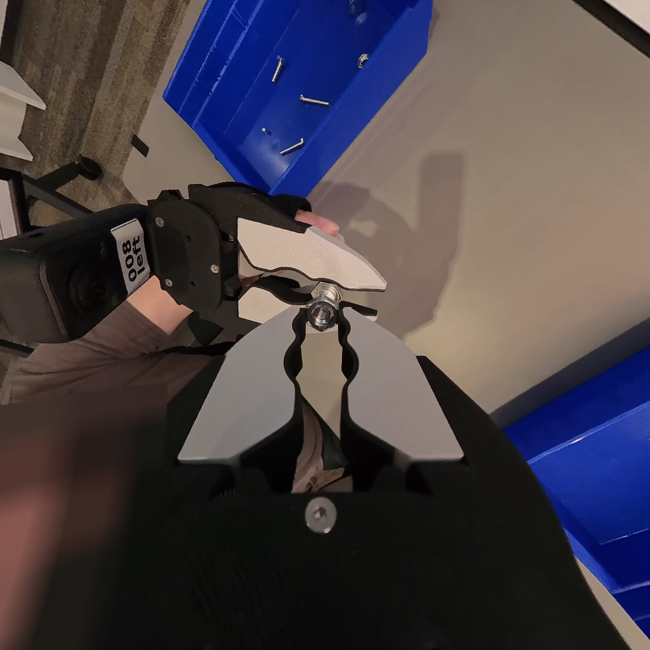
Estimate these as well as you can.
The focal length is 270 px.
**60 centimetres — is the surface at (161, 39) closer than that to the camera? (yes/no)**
no

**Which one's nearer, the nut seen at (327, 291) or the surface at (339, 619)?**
The surface at (339, 619), it seems.

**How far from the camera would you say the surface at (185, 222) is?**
16.1 centimetres or so.

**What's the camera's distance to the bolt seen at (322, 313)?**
The camera is 14.0 centimetres from the bolt seen at (322, 313).

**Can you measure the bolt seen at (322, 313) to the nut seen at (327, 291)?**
Best guess: 1.9 centimetres.

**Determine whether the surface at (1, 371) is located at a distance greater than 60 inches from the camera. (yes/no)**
yes

